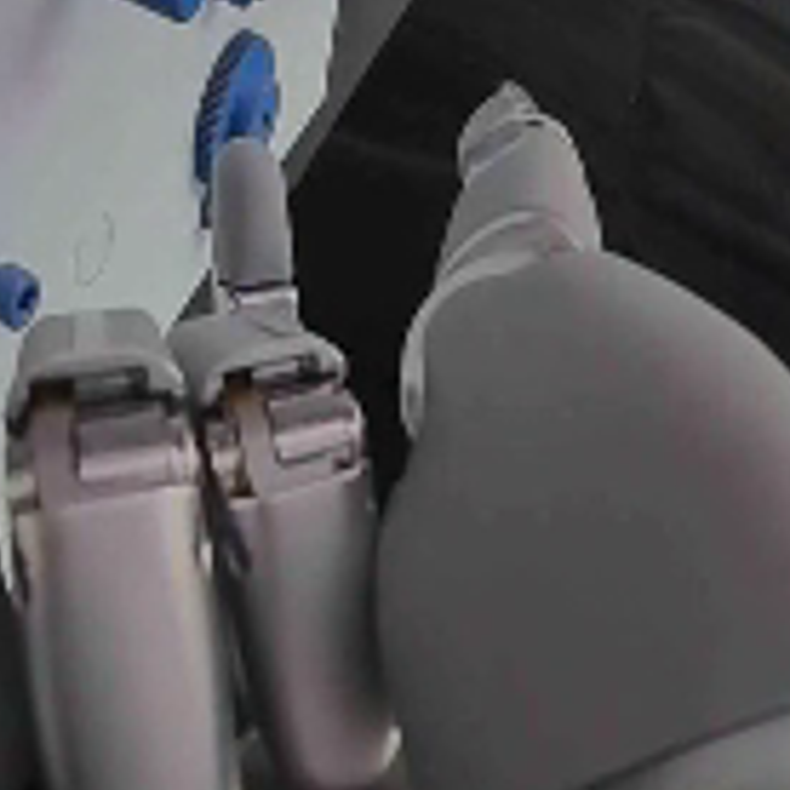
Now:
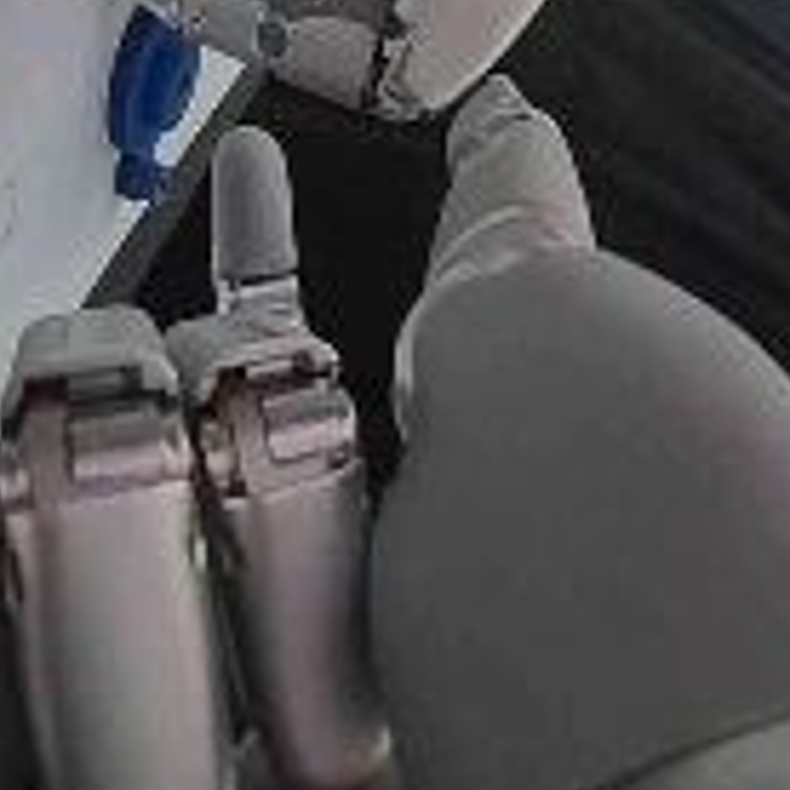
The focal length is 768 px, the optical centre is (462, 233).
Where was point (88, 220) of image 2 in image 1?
[176, 250]
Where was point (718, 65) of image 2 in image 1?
[787, 90]
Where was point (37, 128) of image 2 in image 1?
[132, 166]
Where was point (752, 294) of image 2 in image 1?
out of view
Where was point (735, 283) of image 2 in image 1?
out of view
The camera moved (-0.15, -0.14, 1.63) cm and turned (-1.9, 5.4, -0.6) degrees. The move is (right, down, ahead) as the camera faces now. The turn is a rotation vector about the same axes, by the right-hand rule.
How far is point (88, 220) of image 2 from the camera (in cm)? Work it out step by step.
In image 1: (176, 250)
Lens distortion: too large to triangulate
Depth ~ 29.9 cm
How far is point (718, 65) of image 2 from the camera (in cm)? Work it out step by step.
In image 1: (787, 90)
Lens distortion: too large to triangulate
Depth ~ 158.3 cm
